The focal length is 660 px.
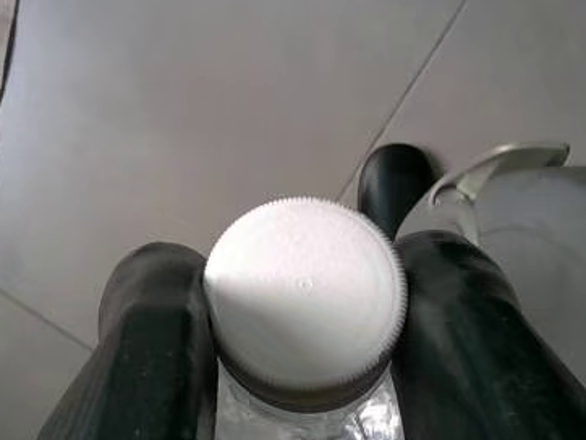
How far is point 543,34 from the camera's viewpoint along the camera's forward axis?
615 millimetres

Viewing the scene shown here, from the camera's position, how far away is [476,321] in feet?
0.24

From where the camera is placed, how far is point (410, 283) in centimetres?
8.8

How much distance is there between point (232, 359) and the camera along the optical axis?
0.08 m

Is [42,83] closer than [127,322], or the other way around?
[127,322]

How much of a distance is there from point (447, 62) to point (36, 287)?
1.548 feet

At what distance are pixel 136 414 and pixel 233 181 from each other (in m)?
0.60

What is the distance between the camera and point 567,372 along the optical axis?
2.68 inches

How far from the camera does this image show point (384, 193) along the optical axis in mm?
608

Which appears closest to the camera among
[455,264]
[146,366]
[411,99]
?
[146,366]

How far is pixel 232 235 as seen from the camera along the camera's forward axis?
0.09 metres

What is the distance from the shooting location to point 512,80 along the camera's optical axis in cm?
62.1

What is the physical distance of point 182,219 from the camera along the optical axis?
660mm

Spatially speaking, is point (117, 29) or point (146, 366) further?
point (117, 29)

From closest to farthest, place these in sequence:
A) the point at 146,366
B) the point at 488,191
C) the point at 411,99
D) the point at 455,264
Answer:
the point at 146,366
the point at 455,264
the point at 488,191
the point at 411,99

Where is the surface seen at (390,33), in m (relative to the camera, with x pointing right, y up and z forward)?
(0.090, 0.174, 0.624)

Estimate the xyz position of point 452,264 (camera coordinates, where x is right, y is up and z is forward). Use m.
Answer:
(0.021, -0.006, 0.086)

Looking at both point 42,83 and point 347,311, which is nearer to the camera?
point 347,311

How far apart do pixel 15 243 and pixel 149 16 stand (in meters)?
0.27

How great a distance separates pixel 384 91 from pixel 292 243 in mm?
564

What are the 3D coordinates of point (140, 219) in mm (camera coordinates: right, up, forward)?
(-156, 1, 664)

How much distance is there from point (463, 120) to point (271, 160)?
0.608 ft

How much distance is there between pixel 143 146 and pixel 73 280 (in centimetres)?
16.1
